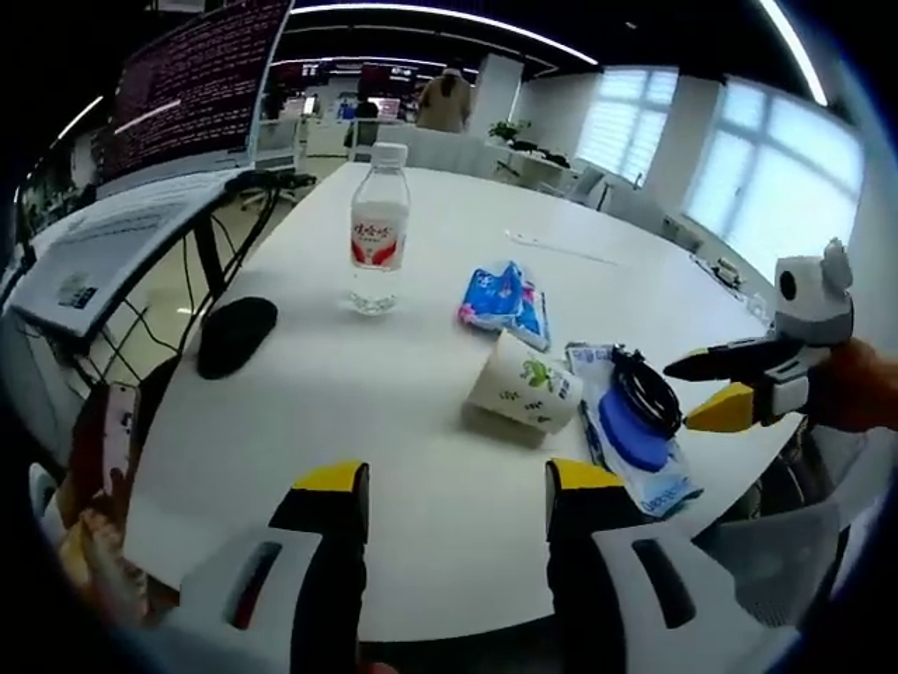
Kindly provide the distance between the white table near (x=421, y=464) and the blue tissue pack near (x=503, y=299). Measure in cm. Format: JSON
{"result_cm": 23.0}
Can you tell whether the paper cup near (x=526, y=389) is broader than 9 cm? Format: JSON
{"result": false}
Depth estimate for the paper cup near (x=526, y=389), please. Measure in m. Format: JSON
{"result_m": 0.211}
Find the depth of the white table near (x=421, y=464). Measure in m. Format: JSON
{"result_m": 0.200}
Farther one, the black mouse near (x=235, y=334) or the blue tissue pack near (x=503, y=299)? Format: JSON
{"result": "blue tissue pack"}
